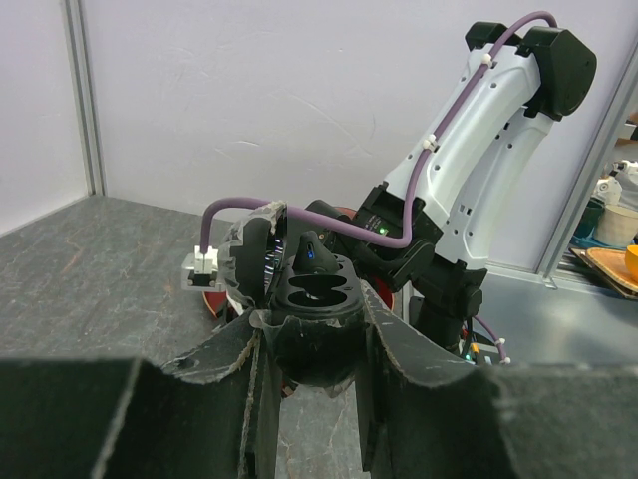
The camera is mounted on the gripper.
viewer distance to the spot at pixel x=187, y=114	81.1 centimetres
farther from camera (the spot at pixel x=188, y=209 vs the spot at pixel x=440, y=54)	the spot at pixel x=188, y=209
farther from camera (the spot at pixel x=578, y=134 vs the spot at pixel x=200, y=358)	the spot at pixel x=578, y=134
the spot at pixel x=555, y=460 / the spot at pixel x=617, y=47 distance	83.7 centimetres
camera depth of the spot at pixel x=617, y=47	63.9 centimetres
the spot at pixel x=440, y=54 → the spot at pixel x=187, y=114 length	50.9 centimetres
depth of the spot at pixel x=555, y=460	2.9 centimetres
